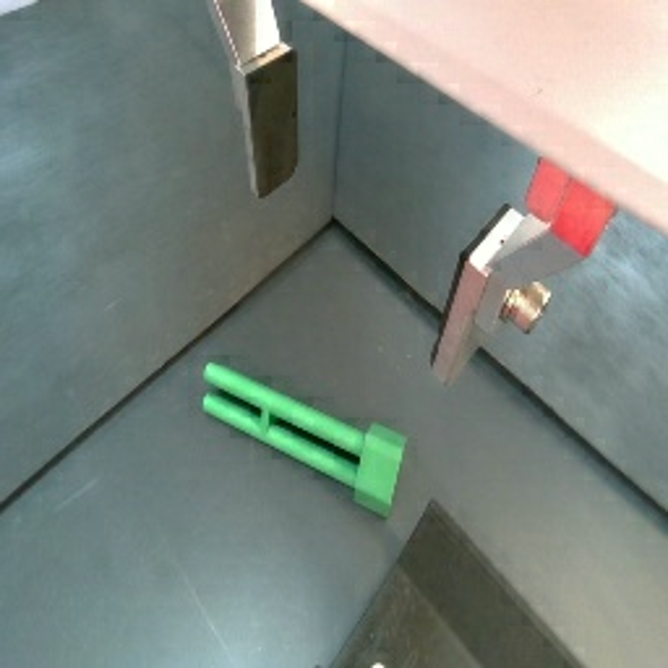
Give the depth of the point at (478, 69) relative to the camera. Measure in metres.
The camera is 0.067m from the point at (478, 69).

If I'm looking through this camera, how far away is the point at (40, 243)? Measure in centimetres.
Depth: 28.1cm.

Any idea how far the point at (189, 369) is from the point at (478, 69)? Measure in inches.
12.1in

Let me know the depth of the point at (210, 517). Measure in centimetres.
That's 28.0cm.

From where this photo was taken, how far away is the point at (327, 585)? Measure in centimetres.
Its depth is about 26.1cm.

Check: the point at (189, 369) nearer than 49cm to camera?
Yep.

